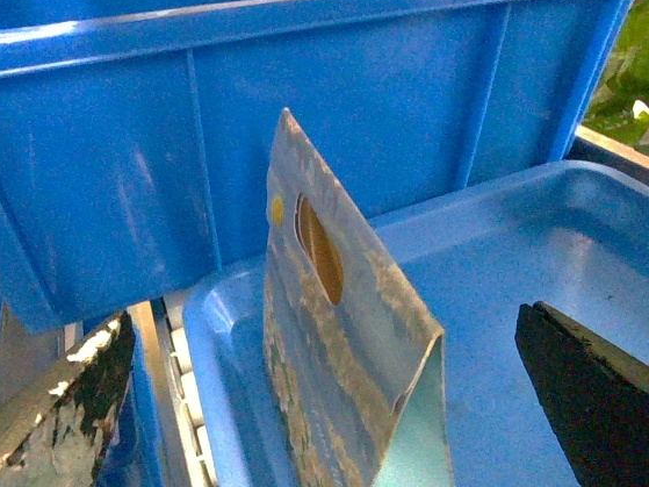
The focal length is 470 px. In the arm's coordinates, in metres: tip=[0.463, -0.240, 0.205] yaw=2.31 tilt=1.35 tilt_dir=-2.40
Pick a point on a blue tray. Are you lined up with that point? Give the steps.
Blue tray: pixel (556, 231)
Where the gripper would land if lowered vertically: (321, 466)
Gap right in the image ≈ 0.193 m
Gap up in the image ≈ 0.191 m
Image right, in the arm's axes = (cos(yaw), sin(yaw)) = (cos(2.31), sin(2.31)) = (-0.674, 0.739)
Image up, in the arm's axes = (-sin(yaw), cos(yaw)) = (-0.739, -0.674)
Move = gap right × image right + gap up × image up = 0.193 × (-0.674, 0.739) + 0.191 × (-0.739, -0.674) = (-0.271, 0.014) m
Goal = tip + move = (0.463, -0.240) + (-0.271, 0.014) = (0.192, -0.226) m
Distance to move = √((-0.271)² + 0.014²) = 0.271 m
Lined up (within 0.02 m)? 0.271 ≥ 0.02, so no
